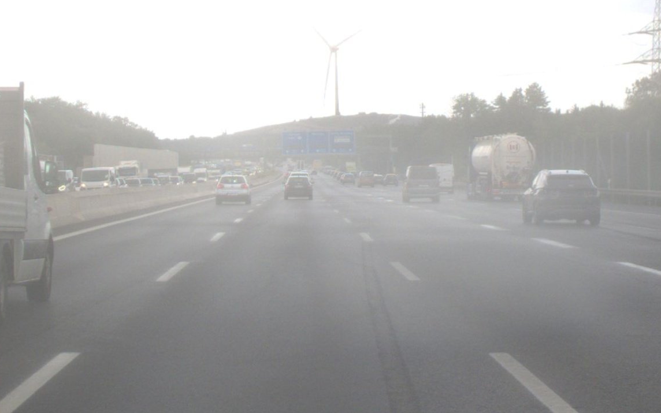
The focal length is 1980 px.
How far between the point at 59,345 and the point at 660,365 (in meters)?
5.45

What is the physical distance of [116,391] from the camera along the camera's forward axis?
13.7 metres

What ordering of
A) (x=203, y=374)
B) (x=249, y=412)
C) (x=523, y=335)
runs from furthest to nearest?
(x=523, y=335) → (x=203, y=374) → (x=249, y=412)

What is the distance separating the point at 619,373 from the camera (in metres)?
15.2

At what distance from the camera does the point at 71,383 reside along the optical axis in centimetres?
1431

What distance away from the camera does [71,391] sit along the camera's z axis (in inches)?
539

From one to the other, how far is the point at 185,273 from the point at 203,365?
13815 millimetres

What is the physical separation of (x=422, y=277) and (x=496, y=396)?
15.7m

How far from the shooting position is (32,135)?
67.7 feet

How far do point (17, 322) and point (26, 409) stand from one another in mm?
7315

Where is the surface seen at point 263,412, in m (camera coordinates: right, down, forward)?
(-0.43, 1.31, 12.70)

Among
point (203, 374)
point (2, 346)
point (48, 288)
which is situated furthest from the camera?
point (48, 288)

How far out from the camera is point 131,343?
17508mm

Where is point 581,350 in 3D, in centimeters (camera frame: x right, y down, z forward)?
(217, 124, 1716)

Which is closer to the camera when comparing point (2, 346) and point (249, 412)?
point (249, 412)

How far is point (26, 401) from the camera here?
1314 centimetres

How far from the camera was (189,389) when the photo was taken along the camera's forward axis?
13992 mm

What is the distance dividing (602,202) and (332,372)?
40973 millimetres

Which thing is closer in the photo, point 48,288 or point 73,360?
point 73,360

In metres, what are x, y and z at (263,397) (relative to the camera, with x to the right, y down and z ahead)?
(-0.46, 1.29, 13.48)

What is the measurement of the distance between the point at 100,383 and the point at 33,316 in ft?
22.5

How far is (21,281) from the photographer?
1930cm

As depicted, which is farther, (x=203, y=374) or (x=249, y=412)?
(x=203, y=374)
